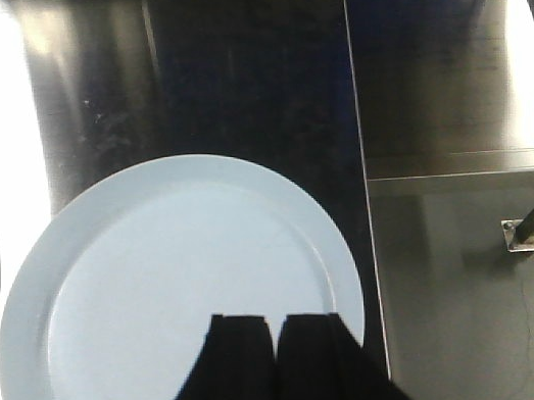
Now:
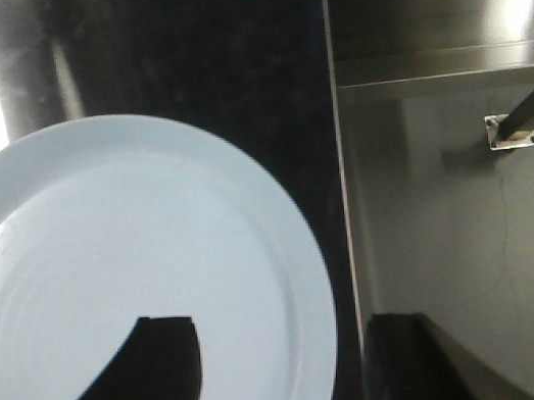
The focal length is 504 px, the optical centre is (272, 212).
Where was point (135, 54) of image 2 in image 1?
[212, 119]
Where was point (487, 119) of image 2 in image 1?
[504, 223]
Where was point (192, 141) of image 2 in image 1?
[254, 176]
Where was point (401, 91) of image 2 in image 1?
[422, 186]
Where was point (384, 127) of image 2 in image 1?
[406, 227]
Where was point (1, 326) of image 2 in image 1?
[94, 310]
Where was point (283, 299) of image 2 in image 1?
[319, 299]
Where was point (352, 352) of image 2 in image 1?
[375, 344]
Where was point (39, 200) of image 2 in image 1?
[132, 217]
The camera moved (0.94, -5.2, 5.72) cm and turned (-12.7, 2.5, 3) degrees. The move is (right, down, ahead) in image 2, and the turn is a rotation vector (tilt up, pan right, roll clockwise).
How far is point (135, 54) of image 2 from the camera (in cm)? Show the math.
In image 1: (212, 119)
Lens distortion: small
With the camera's turn undone = (212, 119) rotated by (12.7, -2.5, -3) degrees = (176, 0)
Parallax in y = 0 − 54 = -54 px
Pixels from centre = 0 − 212 = -212 px
Depth = (focal length × move down − pixels from centre × move ahead) / parallax = (504 × (-5.2) − (-212) × 5.72) / (-54) = (-2620.8 − (-1212.64)) / (-54) = -1408.16 / (-54) = 26.1 cm
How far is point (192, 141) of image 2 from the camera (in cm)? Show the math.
In image 1: (254, 176)
Lens distortion: small
With the camera's turn undone = (254, 176) rotated by (12.7, -2.5, -3) degrees = (226, 61)
Parallax in y = 61 − 141 = -80 px
Pixels from centre = 61 − 212 = -151 px
Depth = (focal length × move down − pixels from centre × move ahead) / parallax = (504 × (-5.2) − (-151) × 5.72) / (-80) = (-2620.8 − (-863.72)) / (-80) = -1757.08 / (-80) = 22.0 cm
